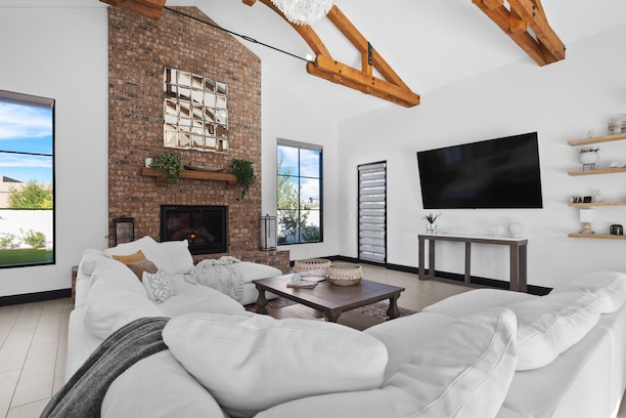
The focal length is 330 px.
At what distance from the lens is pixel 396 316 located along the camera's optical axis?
10.7ft

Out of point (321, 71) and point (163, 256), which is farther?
point (321, 71)

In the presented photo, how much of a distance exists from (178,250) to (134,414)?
3572 mm

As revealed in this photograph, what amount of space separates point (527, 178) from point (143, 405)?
5.00m

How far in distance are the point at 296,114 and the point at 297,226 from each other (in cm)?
236

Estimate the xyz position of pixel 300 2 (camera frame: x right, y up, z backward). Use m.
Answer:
(-0.12, 1.87, -2.99)

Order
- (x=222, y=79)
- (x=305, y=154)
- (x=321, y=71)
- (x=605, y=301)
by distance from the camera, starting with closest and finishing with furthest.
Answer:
1. (x=605, y=301)
2. (x=321, y=71)
3. (x=222, y=79)
4. (x=305, y=154)

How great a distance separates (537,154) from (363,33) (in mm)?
3053

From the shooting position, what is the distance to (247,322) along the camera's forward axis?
2.71ft

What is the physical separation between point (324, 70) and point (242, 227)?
3.04 metres

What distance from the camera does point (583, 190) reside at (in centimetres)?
402

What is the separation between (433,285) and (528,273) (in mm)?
1280

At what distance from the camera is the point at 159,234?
5.14 metres

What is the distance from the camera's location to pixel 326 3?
9.95 ft

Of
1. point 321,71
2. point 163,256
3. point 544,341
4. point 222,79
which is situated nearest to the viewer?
point 544,341

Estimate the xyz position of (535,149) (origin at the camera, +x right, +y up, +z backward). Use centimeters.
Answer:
(291, 78, -426)

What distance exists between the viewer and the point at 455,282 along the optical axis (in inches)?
200

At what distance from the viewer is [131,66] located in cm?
494

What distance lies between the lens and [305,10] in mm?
3045

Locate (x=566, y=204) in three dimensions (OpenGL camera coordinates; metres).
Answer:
(3.23, 0.06, -4.16)

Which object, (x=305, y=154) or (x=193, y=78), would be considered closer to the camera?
(x=193, y=78)

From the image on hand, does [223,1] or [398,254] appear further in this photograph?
[398,254]

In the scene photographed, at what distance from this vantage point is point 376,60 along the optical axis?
5382 mm
